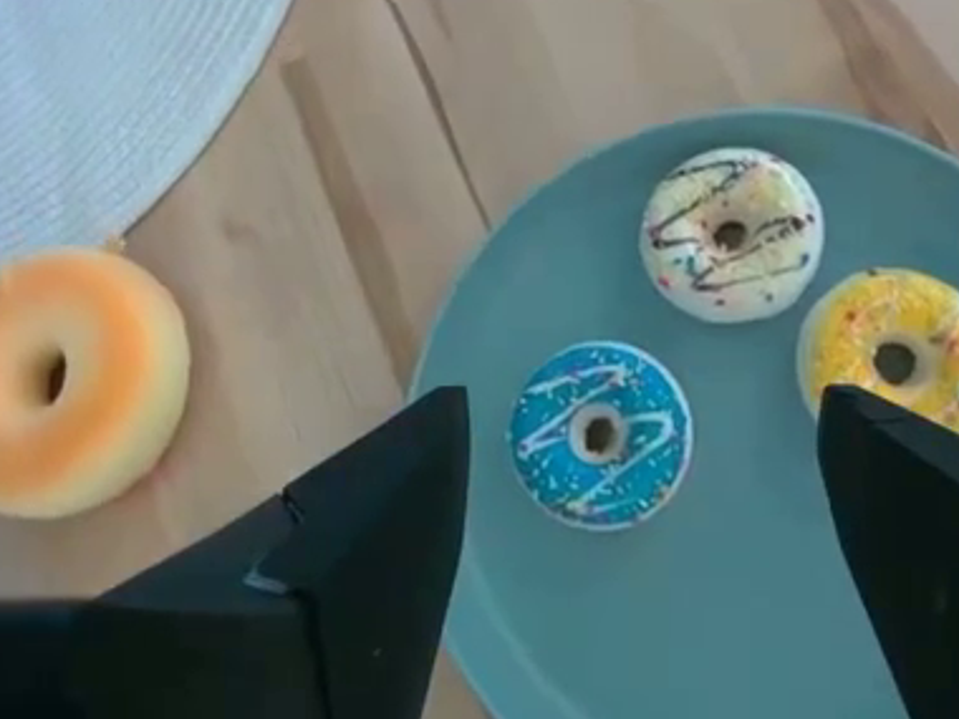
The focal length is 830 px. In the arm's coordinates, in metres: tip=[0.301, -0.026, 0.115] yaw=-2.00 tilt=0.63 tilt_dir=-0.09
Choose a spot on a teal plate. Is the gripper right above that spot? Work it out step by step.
Teal plate: pixel (791, 586)
Spot straight below the gripper: (724, 454)
Gap right in the picture ≈ 0.015 m
Gap up in the picture ≈ -0.034 m
Picture right, in the arm's axes = (cos(yaw), sin(yaw)) = (cos(-2.00), sin(-2.00)) = (-0.416, -0.909)
Picture up, in the arm's axes = (-sin(yaw), cos(yaw)) = (0.909, -0.416)
Move = gap right × picture right + gap up × picture up = 0.015 × (-0.416, -0.909) + (-0.034) × (0.909, -0.416) = (-0.037, 0.001) m
New position = tip + move = (0.301, -0.026) + (-0.037, 0.001) = (0.264, -0.025) m
Length of the move = √((-0.037)² + 0.001²) = 0.037 m
Lined up (within 0.02 m)? 0.037 ≥ 0.02, so no
